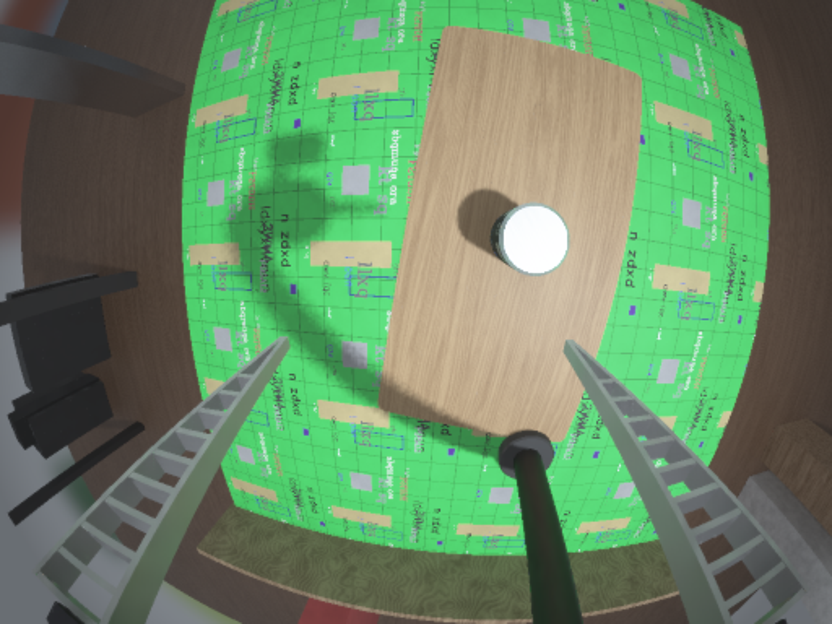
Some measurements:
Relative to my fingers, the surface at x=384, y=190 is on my left.
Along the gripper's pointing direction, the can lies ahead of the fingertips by 0.204 metres.
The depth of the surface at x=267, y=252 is 0.465 metres.
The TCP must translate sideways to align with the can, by 0.101 metres right.
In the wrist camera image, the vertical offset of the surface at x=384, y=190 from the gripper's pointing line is 0.032 metres up.
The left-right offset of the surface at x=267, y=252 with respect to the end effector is 0.243 metres left.
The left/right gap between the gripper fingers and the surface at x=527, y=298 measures 0.135 metres right.
